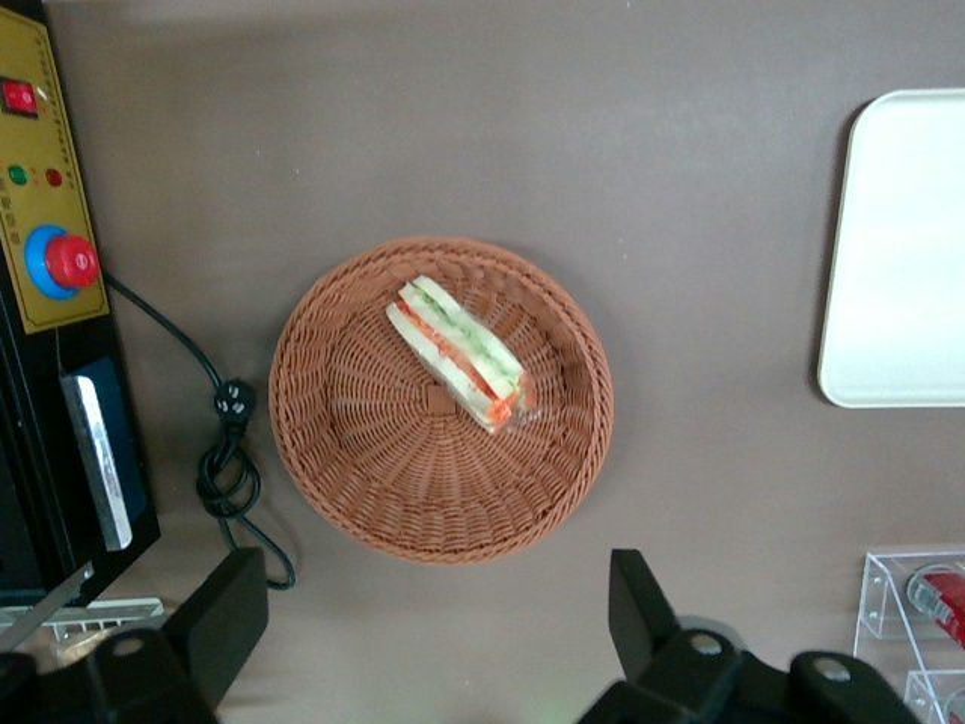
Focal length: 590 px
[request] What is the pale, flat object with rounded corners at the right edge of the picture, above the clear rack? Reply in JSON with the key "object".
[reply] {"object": "white tray"}
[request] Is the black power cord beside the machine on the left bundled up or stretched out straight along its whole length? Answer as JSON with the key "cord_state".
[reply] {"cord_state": "bundled up"}
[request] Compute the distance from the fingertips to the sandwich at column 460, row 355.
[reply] The fingertips are 29.2 centimeters from the sandwich at column 460, row 355.
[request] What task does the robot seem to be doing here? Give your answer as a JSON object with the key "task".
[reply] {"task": "picking up a sandwich from a basket or placing it there"}
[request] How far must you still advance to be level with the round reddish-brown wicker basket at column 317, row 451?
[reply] About 36.6 centimeters, forward only.
